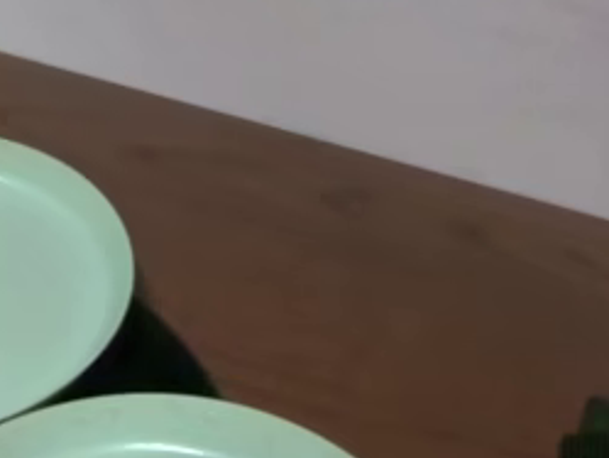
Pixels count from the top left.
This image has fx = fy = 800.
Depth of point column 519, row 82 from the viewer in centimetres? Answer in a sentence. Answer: Seen from the camera, point column 519, row 82 lies at a depth of 59.9 cm.
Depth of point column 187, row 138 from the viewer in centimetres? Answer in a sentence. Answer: Seen from the camera, point column 187, row 138 lies at a depth of 56.7 cm.
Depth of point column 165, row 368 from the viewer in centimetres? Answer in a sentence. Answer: Seen from the camera, point column 165, row 368 lies at a depth of 34.0 cm.
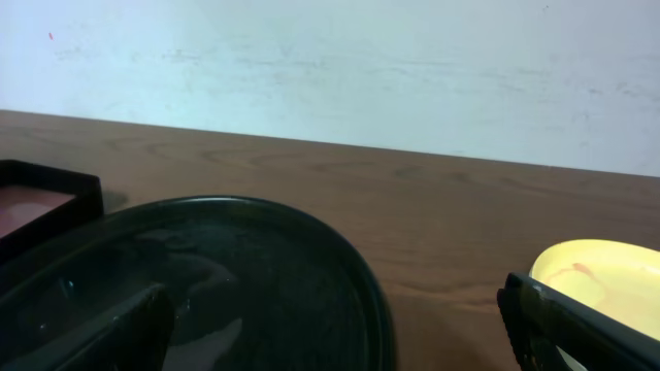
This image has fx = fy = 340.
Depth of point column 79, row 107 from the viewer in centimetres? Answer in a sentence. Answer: Seen from the camera, point column 79, row 107 lies at a depth of 71.6 cm.
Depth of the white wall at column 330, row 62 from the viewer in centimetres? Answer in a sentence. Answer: Seen from the camera, the white wall at column 330, row 62 lies at a depth of 55.9 cm.
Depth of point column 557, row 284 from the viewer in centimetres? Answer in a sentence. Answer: Seen from the camera, point column 557, row 284 lies at a depth of 31.7 cm.
